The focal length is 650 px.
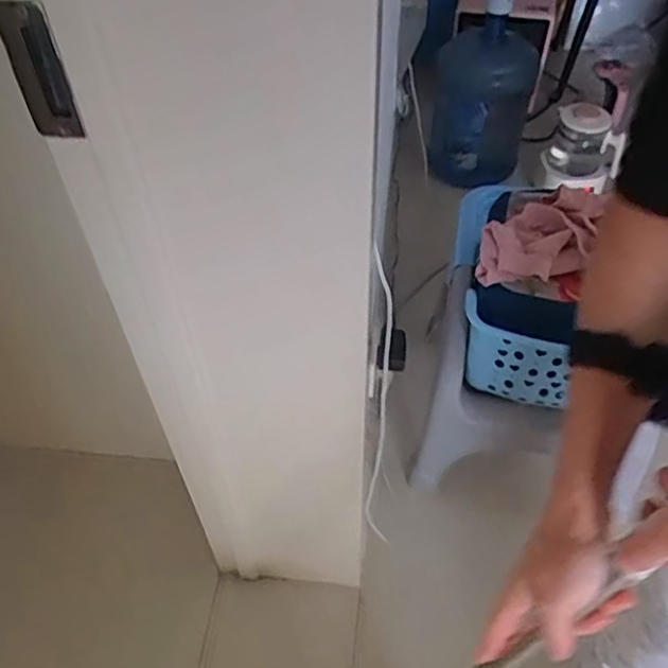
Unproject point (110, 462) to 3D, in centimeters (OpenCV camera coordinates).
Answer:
(-44.2, 25.5, 128.4)

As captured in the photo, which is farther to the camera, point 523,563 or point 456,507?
point 456,507

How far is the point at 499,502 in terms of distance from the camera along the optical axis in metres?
1.189

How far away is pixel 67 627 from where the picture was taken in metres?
1.116

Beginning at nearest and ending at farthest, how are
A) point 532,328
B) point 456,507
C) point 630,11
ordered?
point 532,328 → point 456,507 → point 630,11

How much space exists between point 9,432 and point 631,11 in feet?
6.911

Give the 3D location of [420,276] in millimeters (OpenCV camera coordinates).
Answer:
(229, -153, 1718)

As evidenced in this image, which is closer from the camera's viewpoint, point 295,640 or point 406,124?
point 295,640

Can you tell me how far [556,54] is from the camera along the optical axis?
2.052 meters

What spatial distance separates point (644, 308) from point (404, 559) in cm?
85.8

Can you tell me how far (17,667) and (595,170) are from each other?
165.4 cm

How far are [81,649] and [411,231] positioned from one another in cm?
113.3

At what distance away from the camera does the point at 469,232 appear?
119.4cm

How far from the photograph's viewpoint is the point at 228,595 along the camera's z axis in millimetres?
1088

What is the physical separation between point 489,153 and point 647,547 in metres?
1.478

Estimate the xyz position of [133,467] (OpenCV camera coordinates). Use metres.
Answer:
(-0.399, 0.264, 1.288)

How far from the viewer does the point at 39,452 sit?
49.75 inches

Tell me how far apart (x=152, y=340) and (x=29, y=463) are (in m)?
0.706

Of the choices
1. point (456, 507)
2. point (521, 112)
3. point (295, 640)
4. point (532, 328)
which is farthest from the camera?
point (521, 112)

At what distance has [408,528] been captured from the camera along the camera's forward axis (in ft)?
3.929

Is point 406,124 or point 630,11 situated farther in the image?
point 630,11

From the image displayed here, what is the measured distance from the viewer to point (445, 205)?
1688 millimetres

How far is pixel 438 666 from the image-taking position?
41.43 inches
